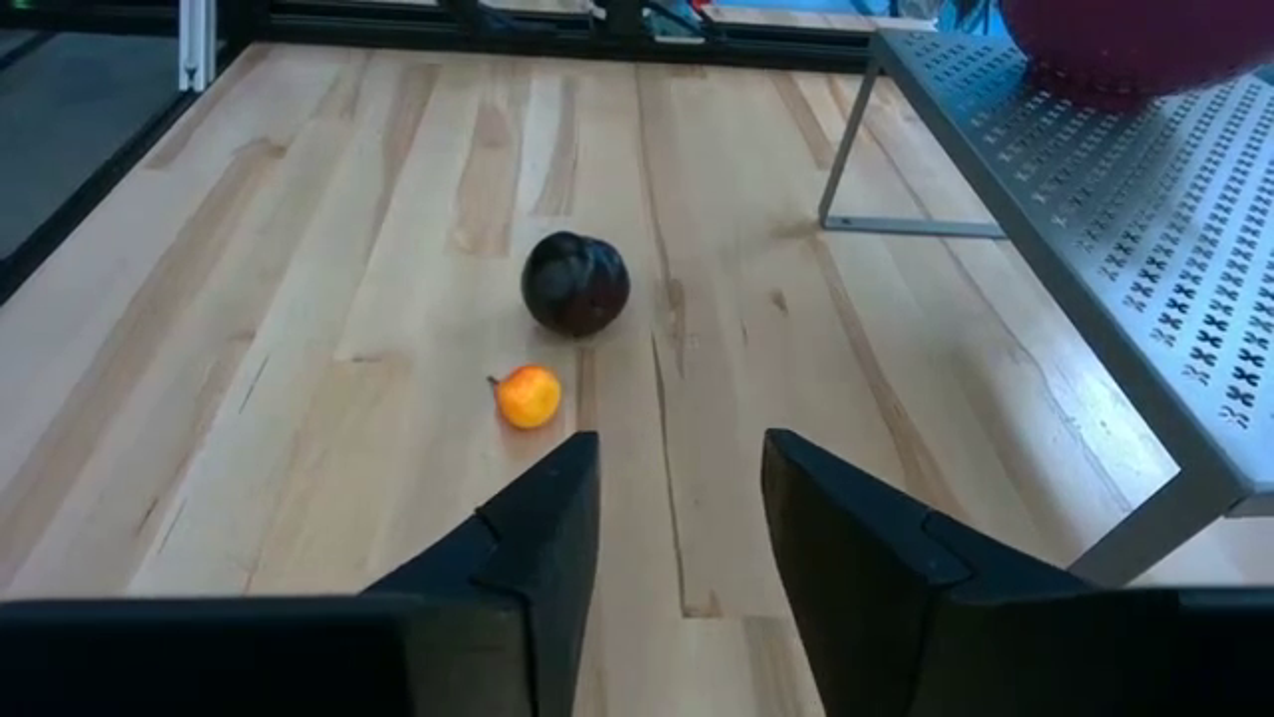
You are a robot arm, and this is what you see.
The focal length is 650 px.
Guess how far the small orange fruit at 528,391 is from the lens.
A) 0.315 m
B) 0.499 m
A
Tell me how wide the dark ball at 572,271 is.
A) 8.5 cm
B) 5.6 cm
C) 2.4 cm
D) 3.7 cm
B
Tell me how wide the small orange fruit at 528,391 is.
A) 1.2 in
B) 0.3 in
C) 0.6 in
A
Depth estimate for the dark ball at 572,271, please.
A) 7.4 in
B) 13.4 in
B
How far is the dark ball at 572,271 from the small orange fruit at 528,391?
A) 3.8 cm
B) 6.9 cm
B
